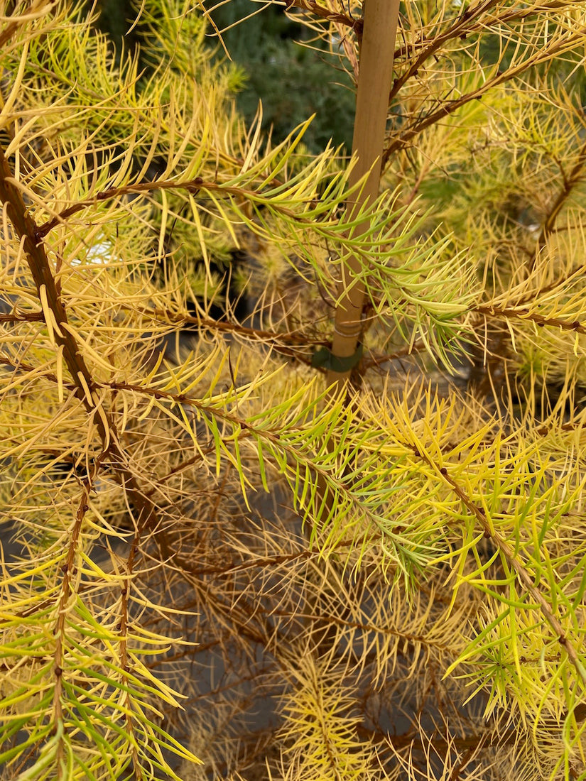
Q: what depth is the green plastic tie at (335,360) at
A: 52.2cm
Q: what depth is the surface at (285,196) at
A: 36.7cm
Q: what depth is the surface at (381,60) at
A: 43.0cm
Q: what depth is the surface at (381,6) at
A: 41.7cm
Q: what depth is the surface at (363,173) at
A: 46.2cm
